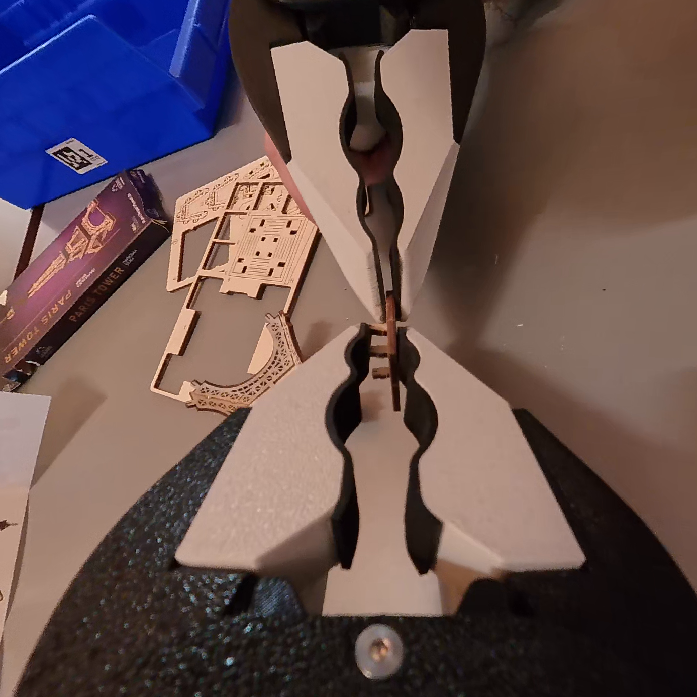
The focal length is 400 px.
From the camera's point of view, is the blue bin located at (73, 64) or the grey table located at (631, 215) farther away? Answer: The blue bin
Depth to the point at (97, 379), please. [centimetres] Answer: 32.1 cm
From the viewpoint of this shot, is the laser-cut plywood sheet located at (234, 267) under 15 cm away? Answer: No
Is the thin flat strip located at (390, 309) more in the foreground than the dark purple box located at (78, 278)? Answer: Yes
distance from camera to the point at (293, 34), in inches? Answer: 6.0 in
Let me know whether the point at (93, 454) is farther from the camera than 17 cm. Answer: Yes
